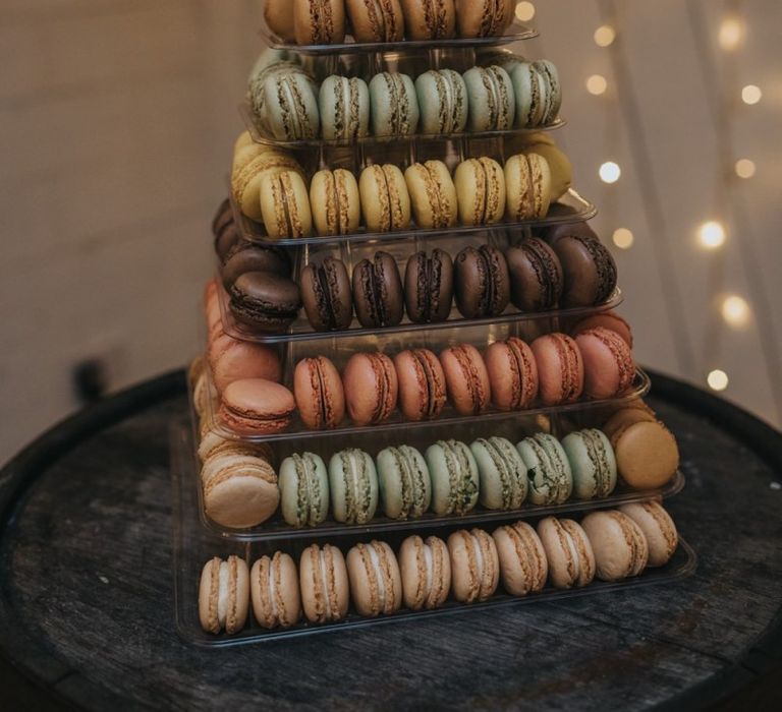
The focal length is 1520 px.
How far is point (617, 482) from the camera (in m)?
0.952
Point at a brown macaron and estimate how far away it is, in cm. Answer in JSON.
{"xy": [473, 566], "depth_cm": 91.0}
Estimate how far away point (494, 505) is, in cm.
91.8
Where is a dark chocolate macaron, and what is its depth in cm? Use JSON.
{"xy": [378, 292], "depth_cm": 88.7}
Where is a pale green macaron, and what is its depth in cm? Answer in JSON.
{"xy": [500, 473], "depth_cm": 91.3}
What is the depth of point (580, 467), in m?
0.929
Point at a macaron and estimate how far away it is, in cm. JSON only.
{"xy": [257, 407], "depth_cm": 89.6}
